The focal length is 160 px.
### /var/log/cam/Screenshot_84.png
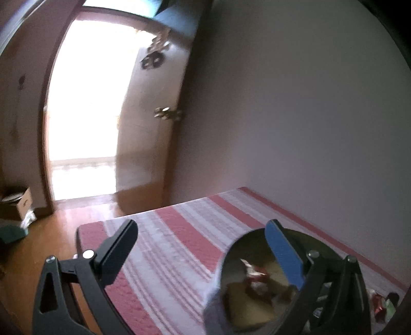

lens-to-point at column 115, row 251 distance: 70 millimeters
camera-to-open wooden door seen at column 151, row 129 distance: 801 millimeters
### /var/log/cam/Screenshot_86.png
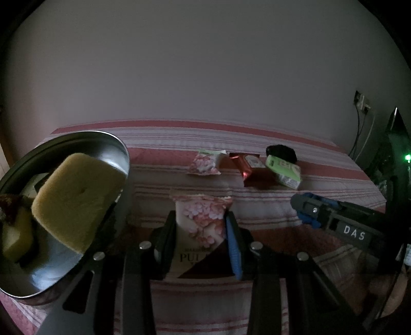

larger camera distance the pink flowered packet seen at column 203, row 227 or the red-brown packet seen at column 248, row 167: the red-brown packet
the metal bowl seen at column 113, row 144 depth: 186 millimeters
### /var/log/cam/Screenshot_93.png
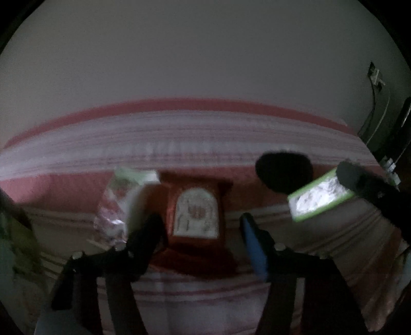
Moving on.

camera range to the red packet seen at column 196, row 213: 111 millimeters
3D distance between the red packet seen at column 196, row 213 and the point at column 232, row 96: 276 millimeters
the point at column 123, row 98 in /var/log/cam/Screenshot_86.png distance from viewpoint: 361 millimeters
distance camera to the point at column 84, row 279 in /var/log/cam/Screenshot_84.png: 42 millimeters
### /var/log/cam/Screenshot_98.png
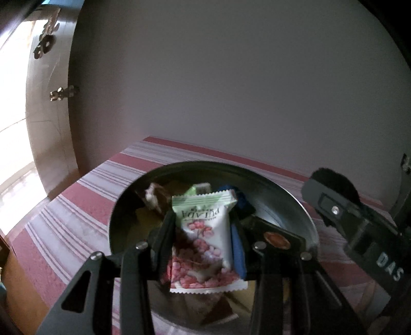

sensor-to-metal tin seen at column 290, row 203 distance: 210 millimeters
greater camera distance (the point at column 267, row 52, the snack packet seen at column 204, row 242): the point at column 267, row 52
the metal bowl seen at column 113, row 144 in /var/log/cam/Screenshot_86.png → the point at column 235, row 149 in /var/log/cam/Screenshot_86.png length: 224 millimeters
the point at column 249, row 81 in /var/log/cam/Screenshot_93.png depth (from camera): 271 millimeters
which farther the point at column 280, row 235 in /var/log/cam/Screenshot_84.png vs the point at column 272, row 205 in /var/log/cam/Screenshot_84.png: the point at column 272, row 205 in /var/log/cam/Screenshot_84.png
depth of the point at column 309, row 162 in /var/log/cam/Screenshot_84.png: 408 millimeters
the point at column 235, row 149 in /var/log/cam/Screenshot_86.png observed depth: 309 millimeters
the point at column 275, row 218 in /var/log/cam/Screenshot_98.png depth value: 217 millimeters
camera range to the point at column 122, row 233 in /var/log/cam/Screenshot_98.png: 140 millimeters
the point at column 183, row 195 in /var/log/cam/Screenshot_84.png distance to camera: 870 millimeters
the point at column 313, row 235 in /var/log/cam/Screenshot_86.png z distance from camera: 160 millimeters
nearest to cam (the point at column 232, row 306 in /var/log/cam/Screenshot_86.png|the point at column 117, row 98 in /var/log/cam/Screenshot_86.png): the point at column 232, row 306 in /var/log/cam/Screenshot_86.png
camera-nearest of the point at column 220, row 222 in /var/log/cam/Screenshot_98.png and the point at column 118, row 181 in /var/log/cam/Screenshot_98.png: the point at column 220, row 222 in /var/log/cam/Screenshot_98.png
